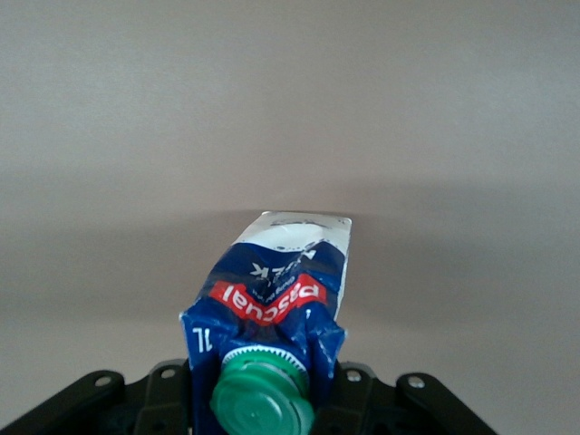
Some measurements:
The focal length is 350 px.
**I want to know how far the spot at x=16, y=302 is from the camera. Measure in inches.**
Roughly 13.8 in from the viewpoint.

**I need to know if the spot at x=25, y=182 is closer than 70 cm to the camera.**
yes

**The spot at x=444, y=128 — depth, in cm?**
Its depth is about 30.8 cm.

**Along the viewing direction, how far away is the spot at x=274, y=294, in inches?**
About 5.0 in.

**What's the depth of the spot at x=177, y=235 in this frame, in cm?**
Close to 33.2 cm.

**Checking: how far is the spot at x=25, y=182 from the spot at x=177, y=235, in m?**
About 0.145 m apart.

